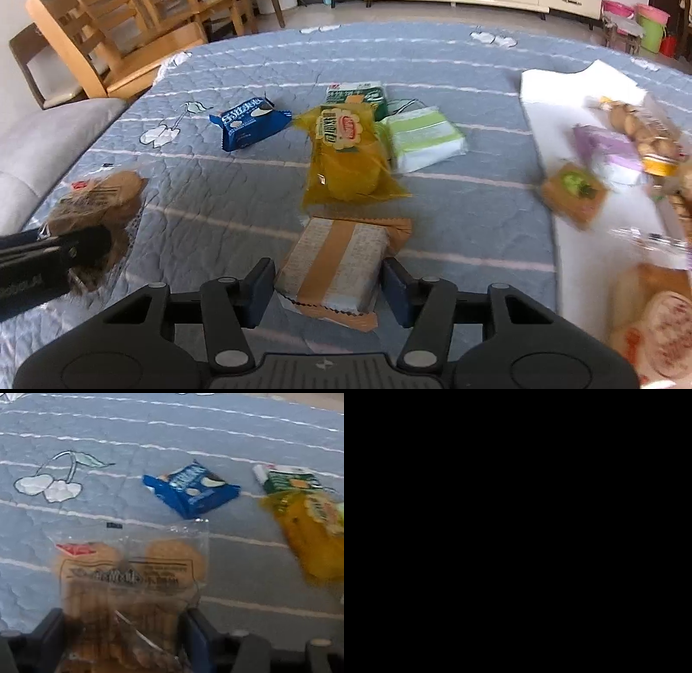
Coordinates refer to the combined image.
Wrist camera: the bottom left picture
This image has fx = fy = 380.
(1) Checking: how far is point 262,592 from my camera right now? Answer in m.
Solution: It's roughly 0.240 meters from the lens.
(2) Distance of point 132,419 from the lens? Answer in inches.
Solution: Maybe 16.9 inches.
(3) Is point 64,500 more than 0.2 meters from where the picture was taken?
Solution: yes
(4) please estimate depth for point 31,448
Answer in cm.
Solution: Depth: 36.7 centimeters.
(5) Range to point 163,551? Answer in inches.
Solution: About 6.1 inches from the camera.
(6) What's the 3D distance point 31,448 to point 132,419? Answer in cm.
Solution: It's about 12.6 centimeters.
